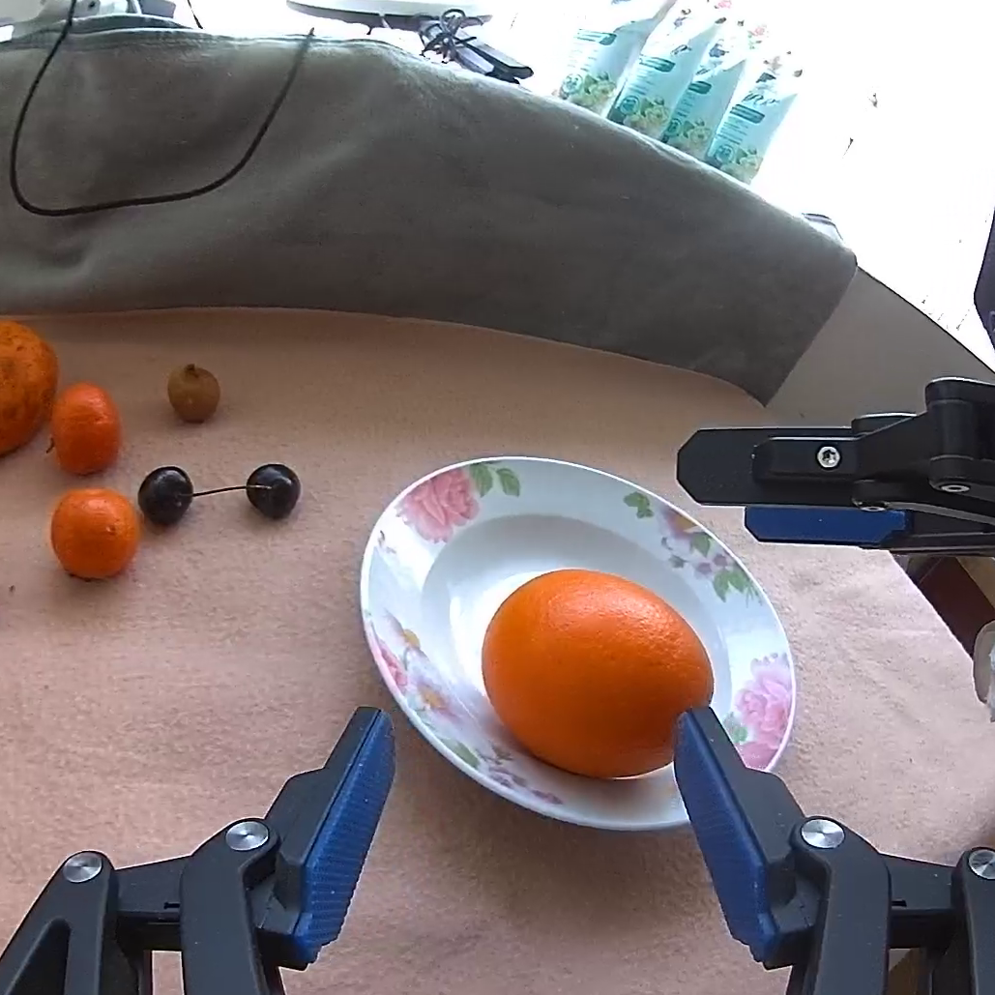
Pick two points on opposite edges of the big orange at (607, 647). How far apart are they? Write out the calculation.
True size ≈ 6.3 cm
Edges: (535, 758), (647, 587)
Apparent size = √((647 − 535)² + (758 − 587)²) = 204 px
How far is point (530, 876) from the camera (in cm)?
16.9
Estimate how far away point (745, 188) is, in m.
0.377
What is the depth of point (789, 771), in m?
0.234
